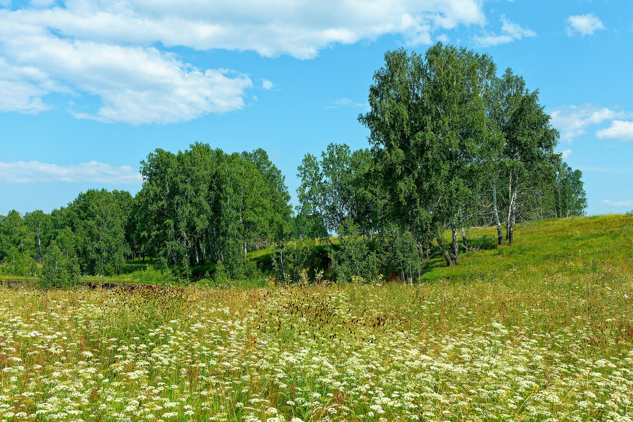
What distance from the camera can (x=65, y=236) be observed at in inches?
2768

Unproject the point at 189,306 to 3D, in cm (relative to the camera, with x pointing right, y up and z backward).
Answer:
(-338, -254, -987)

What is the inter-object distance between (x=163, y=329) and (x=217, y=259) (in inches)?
1817

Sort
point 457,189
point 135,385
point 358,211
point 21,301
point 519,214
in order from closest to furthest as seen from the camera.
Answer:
point 135,385, point 21,301, point 457,189, point 519,214, point 358,211

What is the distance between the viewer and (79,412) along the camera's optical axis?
421 centimetres

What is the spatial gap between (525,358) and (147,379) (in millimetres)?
5821

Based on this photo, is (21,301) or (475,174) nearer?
(21,301)

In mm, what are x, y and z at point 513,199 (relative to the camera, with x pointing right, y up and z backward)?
(18223, 1049, -34406)

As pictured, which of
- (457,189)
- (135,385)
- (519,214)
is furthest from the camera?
(519,214)

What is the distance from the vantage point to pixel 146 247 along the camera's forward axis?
172ft

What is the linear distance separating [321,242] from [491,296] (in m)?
41.2

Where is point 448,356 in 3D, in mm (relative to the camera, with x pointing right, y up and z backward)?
(2267, -2503, -6383)

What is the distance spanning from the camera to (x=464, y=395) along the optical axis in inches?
191

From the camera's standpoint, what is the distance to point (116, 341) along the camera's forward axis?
788 centimetres

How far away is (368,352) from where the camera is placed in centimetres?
648

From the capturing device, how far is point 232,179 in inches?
1944

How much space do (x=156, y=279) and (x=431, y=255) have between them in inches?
1239

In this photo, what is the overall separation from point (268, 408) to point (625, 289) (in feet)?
48.8

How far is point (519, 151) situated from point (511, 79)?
25.3 feet

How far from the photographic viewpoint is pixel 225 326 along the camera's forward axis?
8.02 m

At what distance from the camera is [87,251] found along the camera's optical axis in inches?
2328

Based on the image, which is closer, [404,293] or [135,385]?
[135,385]
